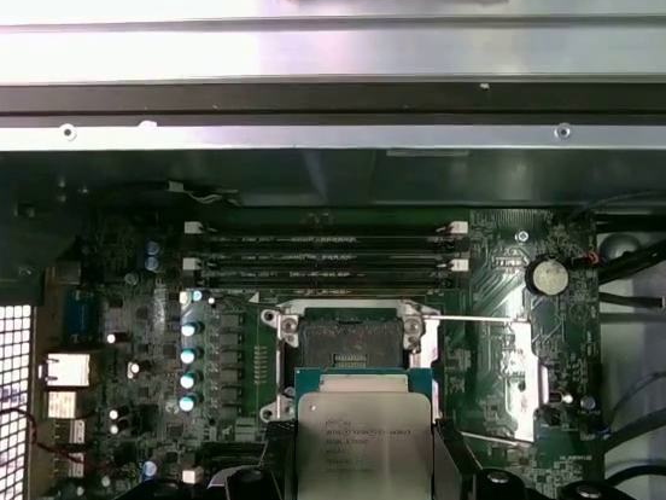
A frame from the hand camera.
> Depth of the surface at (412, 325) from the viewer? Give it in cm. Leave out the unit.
26.7
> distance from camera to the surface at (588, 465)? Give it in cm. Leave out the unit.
26.5
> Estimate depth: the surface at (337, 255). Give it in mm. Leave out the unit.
277
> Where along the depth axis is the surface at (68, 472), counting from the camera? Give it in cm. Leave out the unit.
25.7
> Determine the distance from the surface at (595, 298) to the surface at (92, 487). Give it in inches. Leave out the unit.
12.0
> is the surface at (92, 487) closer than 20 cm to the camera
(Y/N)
N
